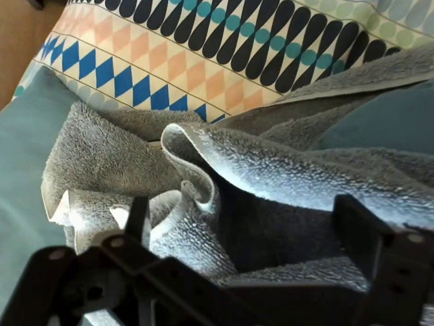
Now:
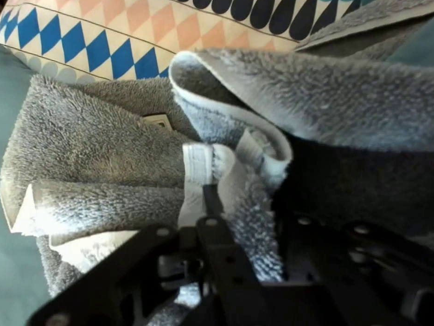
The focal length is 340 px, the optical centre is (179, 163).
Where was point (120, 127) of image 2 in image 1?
[133, 151]
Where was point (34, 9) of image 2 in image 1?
[76, 42]
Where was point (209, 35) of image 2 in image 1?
[211, 80]
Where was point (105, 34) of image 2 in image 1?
[130, 69]
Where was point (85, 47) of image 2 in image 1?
[113, 77]
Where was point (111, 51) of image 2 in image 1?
[134, 83]
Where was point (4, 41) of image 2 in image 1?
[50, 63]
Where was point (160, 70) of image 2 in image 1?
[170, 103]
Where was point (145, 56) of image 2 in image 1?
[160, 90]
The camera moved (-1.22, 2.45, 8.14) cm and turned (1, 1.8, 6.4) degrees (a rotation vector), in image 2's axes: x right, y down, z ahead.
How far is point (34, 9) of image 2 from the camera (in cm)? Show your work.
Match in image 1: (76, 42)
Lens distortion: small
Corrected for the turn = (76, 42) rotated by (-1, -1.8, -6.4) degrees = (52, 60)
Shift in y = 60 - 9 = 51 px
Pixels from centre = 60 - 163 = -103 px
Depth = (focal length * move down - pixels from centre * move ahead) / shift = (340 * 2.45 - (-103) * 8.14) / 51 = (833 - (-838.42)) / 51 = 1671.42 / 51 = 32.8 cm
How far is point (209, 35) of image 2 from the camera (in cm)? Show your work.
Match in image 1: (211, 80)
Lens distortion: small
Corrected for the turn = (211, 80) rotated by (-1, -1.8, -6.4) degrees = (191, 84)
Shift in y = 84 - 35 = 49 px
Pixels from centre = 84 - 163 = -79 px
Depth = (focal length * move down - pixels from centre * move ahead) / shift = (340 * 2.45 - (-79) * 8.14) / 49 = (833 - (-643.06)) / 49 = 1476.06 / 49 = 30.1 cm
